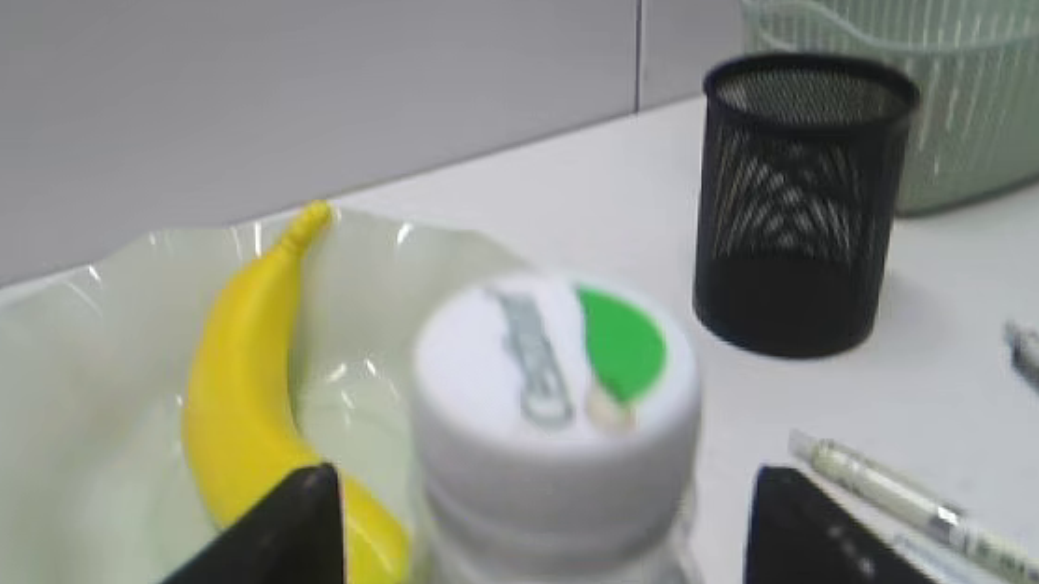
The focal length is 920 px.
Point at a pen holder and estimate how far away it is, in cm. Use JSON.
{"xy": [804, 146], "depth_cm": 33.0}
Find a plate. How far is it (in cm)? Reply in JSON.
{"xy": [62, 504], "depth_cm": 29.5}
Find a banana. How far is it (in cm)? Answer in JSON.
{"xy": [241, 435], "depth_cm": 27.8}
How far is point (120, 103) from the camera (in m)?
0.442
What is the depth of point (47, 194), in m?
0.442
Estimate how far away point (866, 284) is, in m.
0.365
